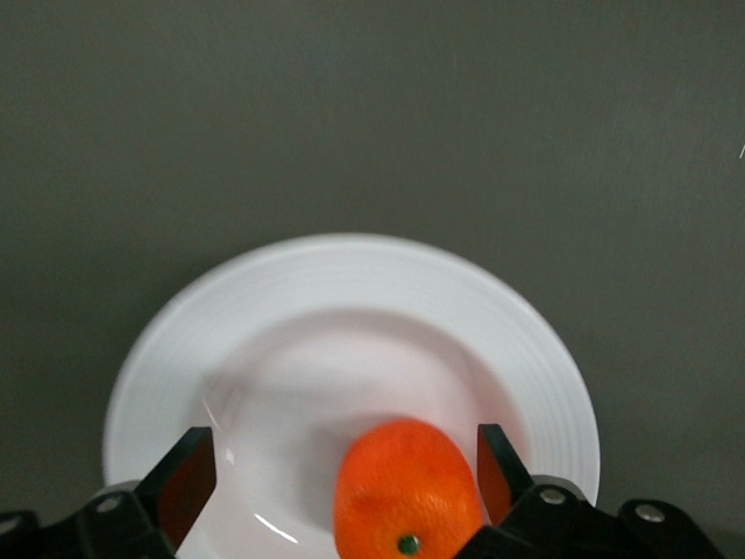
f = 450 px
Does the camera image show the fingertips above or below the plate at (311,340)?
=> In the camera image, the fingertips are below the plate at (311,340).
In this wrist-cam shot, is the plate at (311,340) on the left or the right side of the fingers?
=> Left, that's it.
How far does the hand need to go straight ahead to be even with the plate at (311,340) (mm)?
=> Something like 50 millimeters.
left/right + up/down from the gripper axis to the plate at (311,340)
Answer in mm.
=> The in-plane displacement from the gripper axis to the plate at (311,340) amounts to 20 millimeters to the left and 32 millimeters up.
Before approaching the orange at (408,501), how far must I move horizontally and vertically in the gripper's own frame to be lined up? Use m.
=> Shift 0.023 meters to the right and 0.028 meters down.
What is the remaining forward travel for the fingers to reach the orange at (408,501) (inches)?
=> 0.7 inches forward.
